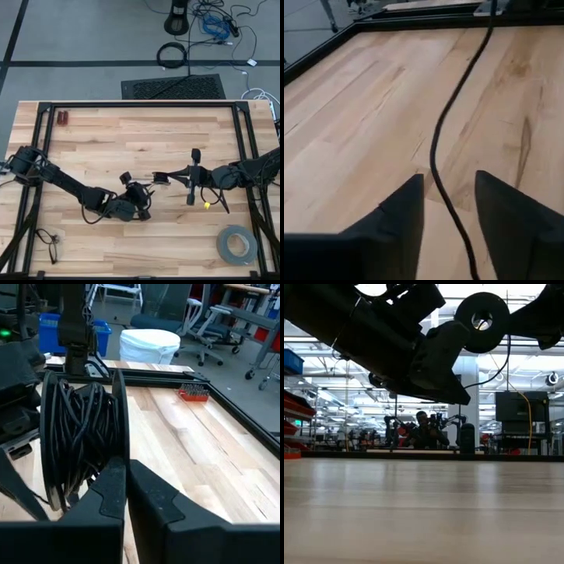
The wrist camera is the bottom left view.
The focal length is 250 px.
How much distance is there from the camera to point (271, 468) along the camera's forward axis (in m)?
0.490

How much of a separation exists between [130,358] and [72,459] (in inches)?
67.46

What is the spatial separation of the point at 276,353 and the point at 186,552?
361.3cm

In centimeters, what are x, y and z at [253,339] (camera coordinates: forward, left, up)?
(350.7, -144.2, 109.3)

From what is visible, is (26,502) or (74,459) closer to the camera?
(74,459)

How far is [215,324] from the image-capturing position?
3578 millimetres

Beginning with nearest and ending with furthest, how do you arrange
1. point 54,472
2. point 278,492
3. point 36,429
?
point 54,472, point 36,429, point 278,492

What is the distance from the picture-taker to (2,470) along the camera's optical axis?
178 mm

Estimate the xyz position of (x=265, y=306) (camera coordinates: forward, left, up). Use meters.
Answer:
(3.395, -1.532, 1.469)

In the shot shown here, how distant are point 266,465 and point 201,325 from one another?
3255 mm

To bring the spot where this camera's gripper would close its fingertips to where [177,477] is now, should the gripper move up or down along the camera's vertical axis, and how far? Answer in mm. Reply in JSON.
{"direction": "down", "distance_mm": 65}

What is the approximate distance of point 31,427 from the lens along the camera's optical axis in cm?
20.7

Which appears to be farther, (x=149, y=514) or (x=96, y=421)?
(x=96, y=421)

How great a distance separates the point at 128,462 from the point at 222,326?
3.904m

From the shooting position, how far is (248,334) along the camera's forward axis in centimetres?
361.5

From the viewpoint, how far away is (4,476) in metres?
0.178

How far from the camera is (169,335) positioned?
1.926 metres

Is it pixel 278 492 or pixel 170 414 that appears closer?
pixel 278 492

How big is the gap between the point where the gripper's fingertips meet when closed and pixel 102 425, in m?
0.027

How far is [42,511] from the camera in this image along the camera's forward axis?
0.187 meters

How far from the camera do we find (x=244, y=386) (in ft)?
10.304

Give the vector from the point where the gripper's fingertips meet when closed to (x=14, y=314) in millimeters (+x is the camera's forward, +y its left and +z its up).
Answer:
(114, 112, 123)

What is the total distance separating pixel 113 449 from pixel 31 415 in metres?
0.115

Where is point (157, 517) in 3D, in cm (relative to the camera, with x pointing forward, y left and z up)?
(6.6, -0.4, -2.4)

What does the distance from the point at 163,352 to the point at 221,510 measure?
1508mm

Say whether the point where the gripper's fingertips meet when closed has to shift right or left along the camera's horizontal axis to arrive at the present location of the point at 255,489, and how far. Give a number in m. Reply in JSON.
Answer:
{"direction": "right", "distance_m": 0.187}

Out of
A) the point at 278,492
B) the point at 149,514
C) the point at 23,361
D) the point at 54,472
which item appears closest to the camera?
the point at 149,514
